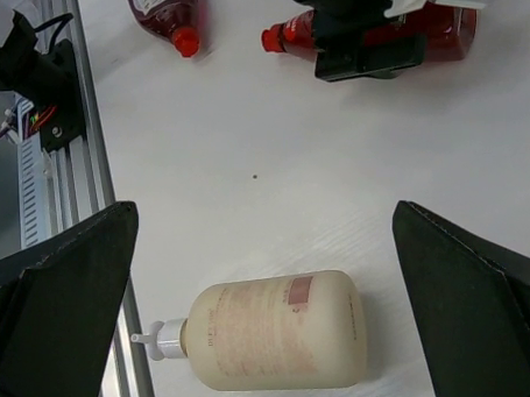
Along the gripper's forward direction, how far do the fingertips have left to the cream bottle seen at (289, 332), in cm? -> about 1.9cm
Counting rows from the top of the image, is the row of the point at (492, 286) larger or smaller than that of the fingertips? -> larger
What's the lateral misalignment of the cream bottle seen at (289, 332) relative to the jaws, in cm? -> right: 1.5cm
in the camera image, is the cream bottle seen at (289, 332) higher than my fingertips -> no
